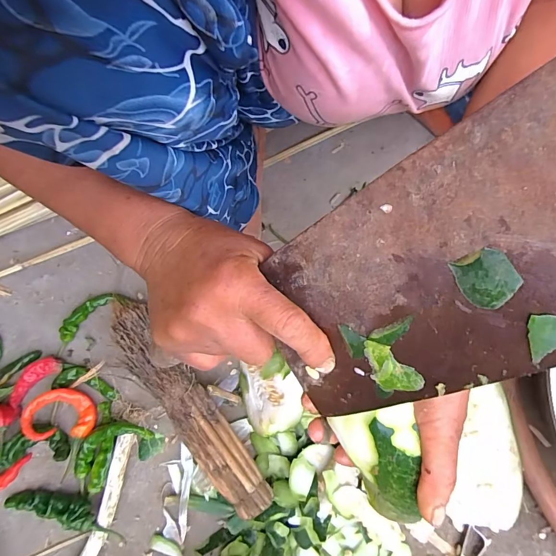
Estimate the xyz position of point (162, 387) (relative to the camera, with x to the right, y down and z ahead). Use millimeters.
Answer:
(-123, 116, 381)

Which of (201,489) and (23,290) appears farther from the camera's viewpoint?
(23,290)

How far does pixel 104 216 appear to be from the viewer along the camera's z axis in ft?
0.793

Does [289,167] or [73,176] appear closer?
[73,176]

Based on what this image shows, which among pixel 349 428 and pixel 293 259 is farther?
pixel 349 428

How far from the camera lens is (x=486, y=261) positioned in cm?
16.1

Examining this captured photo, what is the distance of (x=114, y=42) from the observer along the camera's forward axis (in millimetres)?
118

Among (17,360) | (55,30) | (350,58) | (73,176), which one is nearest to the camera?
(55,30)

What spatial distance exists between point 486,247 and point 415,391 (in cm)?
8.8

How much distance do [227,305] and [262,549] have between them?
31.5 centimetres

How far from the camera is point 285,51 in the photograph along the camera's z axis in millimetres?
182

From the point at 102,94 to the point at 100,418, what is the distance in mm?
380

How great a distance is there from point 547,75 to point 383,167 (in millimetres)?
361

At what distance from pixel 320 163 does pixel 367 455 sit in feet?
1.221

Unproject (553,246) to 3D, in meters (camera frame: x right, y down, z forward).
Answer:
(0.115, -0.013, 0.149)

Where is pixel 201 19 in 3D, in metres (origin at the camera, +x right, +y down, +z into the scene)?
(-0.027, -0.093, 0.129)

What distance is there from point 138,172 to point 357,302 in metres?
0.137

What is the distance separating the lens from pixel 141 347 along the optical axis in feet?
1.273

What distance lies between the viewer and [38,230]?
18.29 inches

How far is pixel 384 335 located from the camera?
0.647ft

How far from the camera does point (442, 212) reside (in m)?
0.165

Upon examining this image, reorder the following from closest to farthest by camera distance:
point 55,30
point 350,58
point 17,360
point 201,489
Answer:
point 55,30 < point 350,58 < point 201,489 < point 17,360

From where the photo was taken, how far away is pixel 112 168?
0.174 meters
